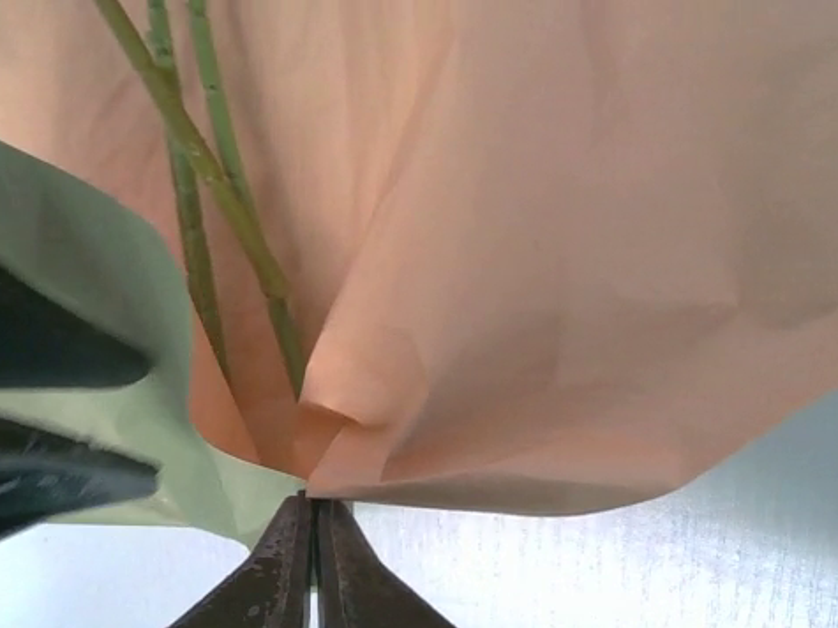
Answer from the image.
Q1. Does the paper at pixel (630, 210) lie on the left-hand or right-hand side of the gripper?
A1. Right, that's it.

Q2. Along the direction of approach, how far does the paper at pixel (630, 210) lie ahead of the tips, in centimeters?
A2. 4.2 centimetres.

